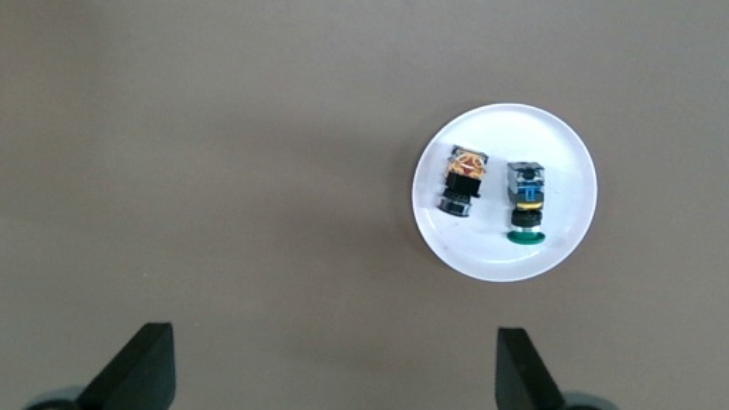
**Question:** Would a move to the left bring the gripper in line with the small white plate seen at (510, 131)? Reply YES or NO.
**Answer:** NO

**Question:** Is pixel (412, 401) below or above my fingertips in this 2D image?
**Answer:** Below

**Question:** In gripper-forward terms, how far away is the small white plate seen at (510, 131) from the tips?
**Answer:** About 15.8 in

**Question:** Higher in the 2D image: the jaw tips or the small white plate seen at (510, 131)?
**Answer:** The small white plate seen at (510, 131)

